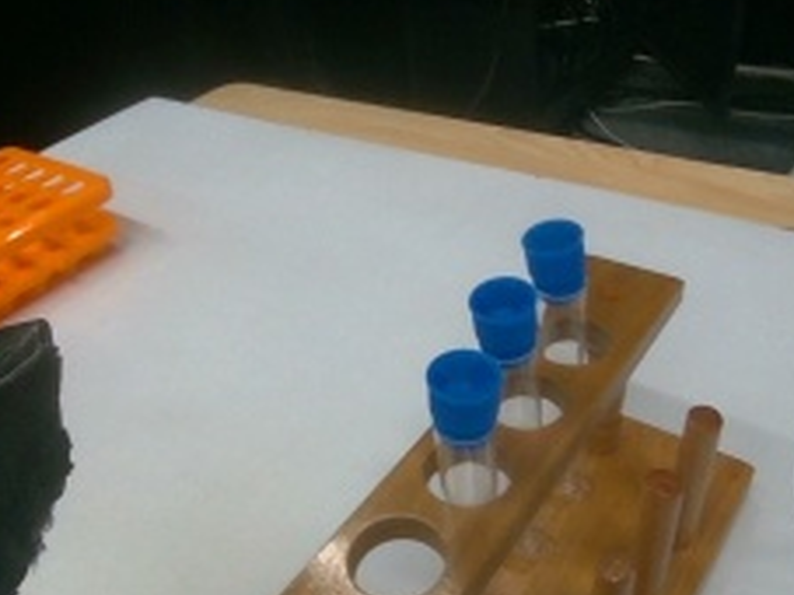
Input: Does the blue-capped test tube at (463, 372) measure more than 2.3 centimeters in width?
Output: Nope.
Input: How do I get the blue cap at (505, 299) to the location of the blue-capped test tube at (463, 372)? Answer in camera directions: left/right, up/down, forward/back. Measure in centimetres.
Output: Left by 1.3 centimeters; down by 1.6 centimeters; back by 1.7 centimeters.
